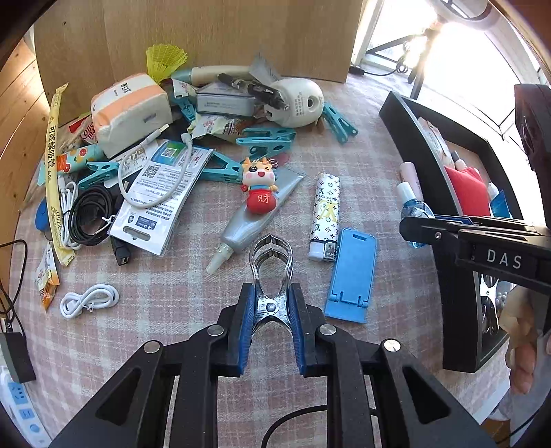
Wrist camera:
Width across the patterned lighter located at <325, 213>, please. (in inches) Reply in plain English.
The patterned lighter located at <325, 213> has a width of 0.9 in.

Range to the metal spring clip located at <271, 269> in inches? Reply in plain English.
The metal spring clip located at <271, 269> lies at roughly 6.0 in from the camera.

